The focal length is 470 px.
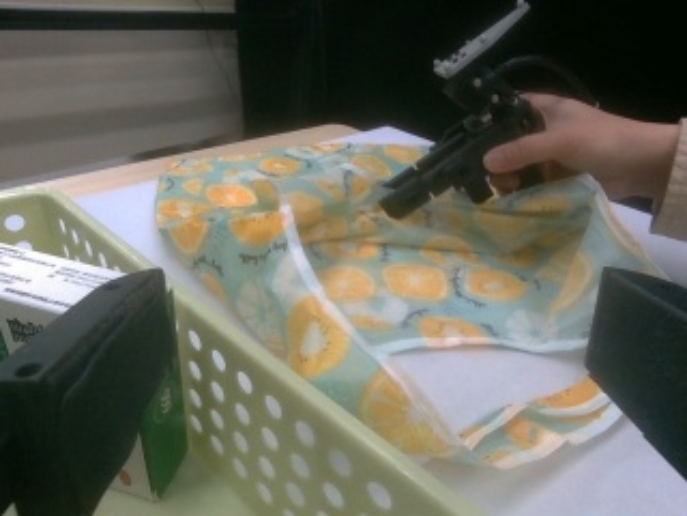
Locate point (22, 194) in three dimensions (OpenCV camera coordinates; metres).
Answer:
(-0.168, -0.033, 0.238)

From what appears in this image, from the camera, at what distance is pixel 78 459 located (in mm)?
62

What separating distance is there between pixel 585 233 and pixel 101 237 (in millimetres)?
324

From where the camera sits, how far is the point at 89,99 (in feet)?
4.686

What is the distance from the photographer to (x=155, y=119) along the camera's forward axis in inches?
63.42

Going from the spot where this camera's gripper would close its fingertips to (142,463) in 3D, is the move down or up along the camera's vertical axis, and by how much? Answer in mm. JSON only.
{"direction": "down", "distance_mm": 71}

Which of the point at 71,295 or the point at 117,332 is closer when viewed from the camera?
the point at 117,332

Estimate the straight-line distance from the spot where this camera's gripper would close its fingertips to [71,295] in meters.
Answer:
0.107

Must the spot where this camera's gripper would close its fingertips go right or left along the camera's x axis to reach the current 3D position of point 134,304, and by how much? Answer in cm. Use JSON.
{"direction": "left", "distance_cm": 4.3}

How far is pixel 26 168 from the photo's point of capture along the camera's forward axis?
1.381 meters

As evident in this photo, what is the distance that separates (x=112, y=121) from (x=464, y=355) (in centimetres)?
156.2

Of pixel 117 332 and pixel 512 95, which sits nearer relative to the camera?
pixel 117 332

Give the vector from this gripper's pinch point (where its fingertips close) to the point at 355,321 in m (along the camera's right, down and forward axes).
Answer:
(0.001, 0.034, 0.195)

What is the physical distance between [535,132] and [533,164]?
0.029 meters

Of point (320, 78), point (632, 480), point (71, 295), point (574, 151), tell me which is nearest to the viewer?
point (71, 295)

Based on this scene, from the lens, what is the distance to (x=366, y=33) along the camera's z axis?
47.43 inches

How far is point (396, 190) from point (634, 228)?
277 mm

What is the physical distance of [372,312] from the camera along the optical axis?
0.316 metres

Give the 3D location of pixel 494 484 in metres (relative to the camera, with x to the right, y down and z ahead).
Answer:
(0.071, 0.106, 0.219)

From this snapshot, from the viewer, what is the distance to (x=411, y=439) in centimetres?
20.6

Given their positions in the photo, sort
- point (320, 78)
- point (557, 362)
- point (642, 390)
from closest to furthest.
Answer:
1. point (642, 390)
2. point (557, 362)
3. point (320, 78)

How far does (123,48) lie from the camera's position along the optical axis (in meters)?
1.437

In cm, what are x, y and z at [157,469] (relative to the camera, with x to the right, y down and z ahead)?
(-7.5, 8.5, 18.6)

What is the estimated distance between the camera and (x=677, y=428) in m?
0.075

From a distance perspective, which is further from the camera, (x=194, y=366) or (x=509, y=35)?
(x=509, y=35)

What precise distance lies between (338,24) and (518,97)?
1.074 meters

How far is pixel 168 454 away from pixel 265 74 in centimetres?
159.2
